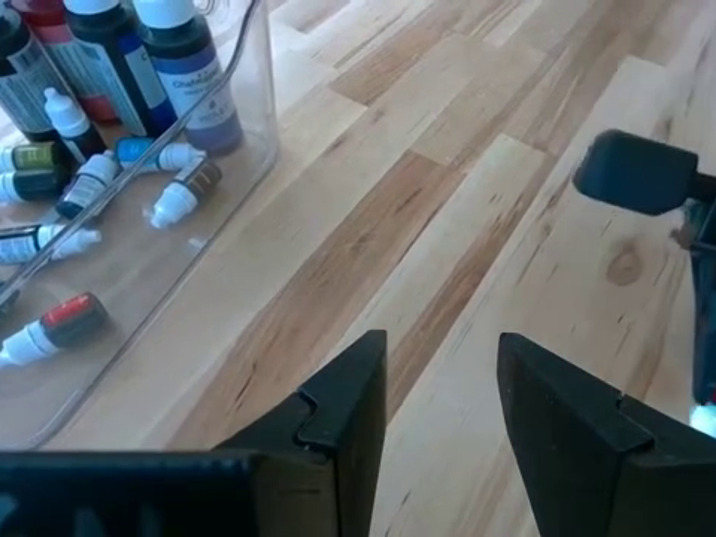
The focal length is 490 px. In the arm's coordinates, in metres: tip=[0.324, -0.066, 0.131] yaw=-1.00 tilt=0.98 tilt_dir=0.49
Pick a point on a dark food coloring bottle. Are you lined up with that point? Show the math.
Dark food coloring bottle: pixel (102, 24)
Going straight down, the gripper lands at: (398, 487)
Offset right in the picture ≈ -0.163 m
Offset up in the picture ≈ 0.201 m
Picture right, in the arm's axes = (cos(yaw), sin(yaw)) = (cos(-1.00), sin(-1.00)) = (0.540, -0.841)
Picture up, in the arm's axes = (-sin(yaw), cos(yaw)) = (0.841, 0.540)
Move = offset right × picture right + offset up × picture up = -0.163 × (0.540, -0.841) + 0.201 × (0.841, 0.540) = (0.081, 0.246) m
New position = tip + move = (0.324, -0.066) + (0.081, 0.246) = (0.405, 0.180) m
Length of the move = √(0.081² + 0.246²) = 0.259 m
Lined up (within 0.02 m)? 0.259 ≥ 0.02, so no
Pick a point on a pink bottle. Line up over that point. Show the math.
Pink bottle: pixel (69, 60)
Going straight down, the gripper lands at: (398, 487)
Offset right in the picture ≈ -0.193 m
Offset up in the picture ≈ 0.207 m
Picture right, in the arm's axes = (cos(yaw), sin(yaw)) = (cos(-1.00), sin(-1.00)) = (0.540, -0.841)
Picture up, in the arm's axes = (-sin(yaw), cos(yaw)) = (0.841, 0.540)
Move = offset right × picture right + offset up × picture up = -0.193 × (0.540, -0.841) + 0.207 × (0.841, 0.540) = (0.070, 0.274) m
New position = tip + move = (0.324, -0.066) + (0.070, 0.274) = (0.394, 0.208) m
Length of the move = √(0.070² + 0.274²) = 0.283 m
Lined up before moving (within 0.02 m)? 0.283 ≥ 0.02, so no
